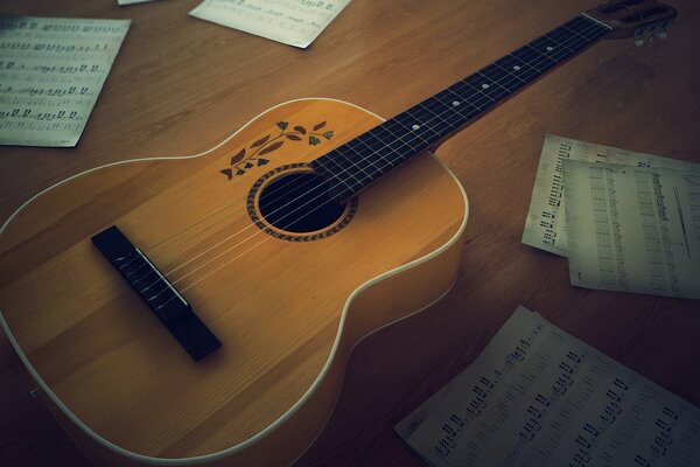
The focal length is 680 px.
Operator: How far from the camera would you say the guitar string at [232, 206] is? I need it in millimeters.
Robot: About 775mm
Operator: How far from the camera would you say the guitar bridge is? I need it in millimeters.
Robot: About 689mm
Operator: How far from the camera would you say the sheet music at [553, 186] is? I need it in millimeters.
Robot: About 909mm
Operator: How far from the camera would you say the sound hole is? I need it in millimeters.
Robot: About 786mm
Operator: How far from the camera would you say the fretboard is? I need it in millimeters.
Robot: About 846mm
